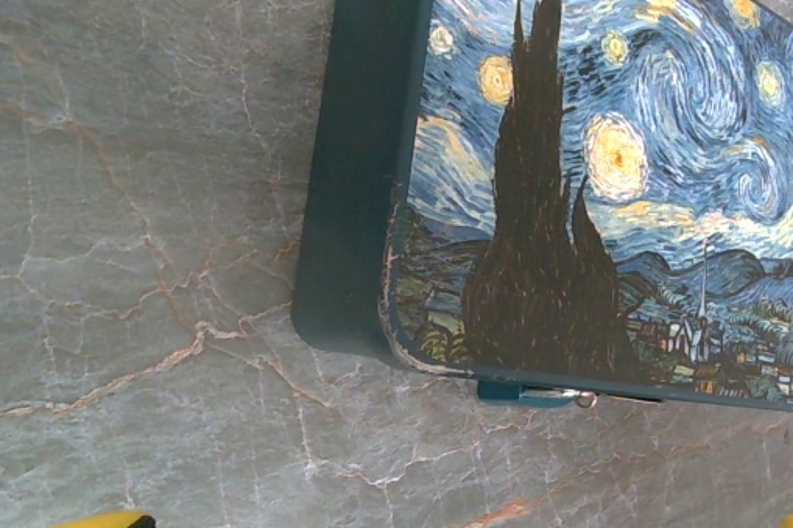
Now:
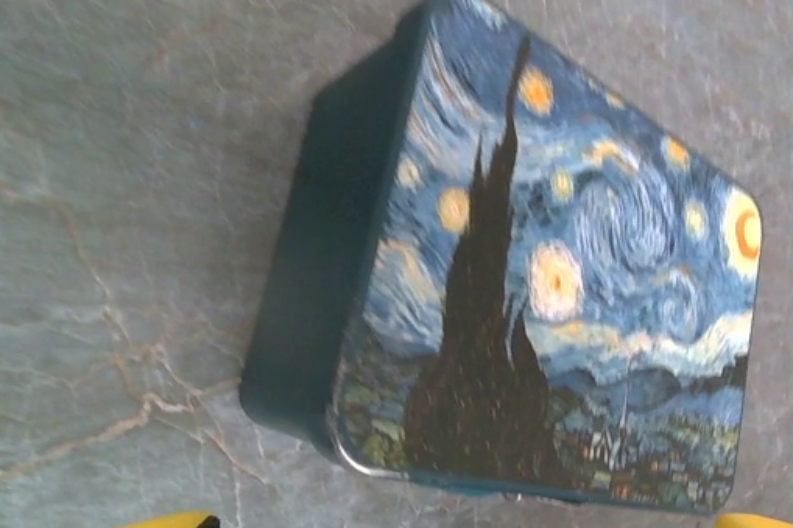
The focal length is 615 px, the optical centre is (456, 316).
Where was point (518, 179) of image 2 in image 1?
[564, 43]
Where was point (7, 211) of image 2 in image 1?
[34, 140]
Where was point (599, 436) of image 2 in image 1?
[677, 327]
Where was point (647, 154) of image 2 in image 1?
[709, 10]
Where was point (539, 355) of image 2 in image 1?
[605, 239]
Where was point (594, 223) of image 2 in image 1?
[654, 90]
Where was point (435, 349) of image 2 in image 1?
[489, 235]
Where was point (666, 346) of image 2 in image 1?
[744, 226]
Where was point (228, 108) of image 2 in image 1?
[246, 16]
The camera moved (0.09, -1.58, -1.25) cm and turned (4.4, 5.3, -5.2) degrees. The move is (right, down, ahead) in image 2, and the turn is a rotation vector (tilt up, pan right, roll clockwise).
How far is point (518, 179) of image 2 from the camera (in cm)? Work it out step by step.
Match in image 1: (564, 43)
Lens distortion: small
Corrected for the turn = (564, 43) rotated by (-4.4, -5.3, 5.2) degrees = (525, 109)
Parallax in y = 109 - 179 = -70 px
Pixels from centre = 109 - 316 = -207 px
Depth = (focal length · move down - pixels from centre · move ahead) / parallax = (615 · (-1.58) - (-207) · (-1.25)) / (-70) = (-971.7 - 258.75) / (-70) = -1230.45 / (-70) = 17.6 cm
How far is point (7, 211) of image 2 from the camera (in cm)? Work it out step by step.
Match in image 1: (34, 140)
Lens distortion: small
Corrected for the turn = (34, 140) rotated by (-4.4, -5.3, 5.2) degrees = (-28, 138)
Parallax in y = 138 - 211 = -73 px
Pixels from centre = 138 - 316 = -178 px
Depth = (focal length · move down - pixels from centre · move ahead) / parallax = (615 · (-1.58) - (-178) · (-1.25)) / (-73) = (-971.7 - 222.5) / (-73) = -1194.2 / (-73) = 16.4 cm
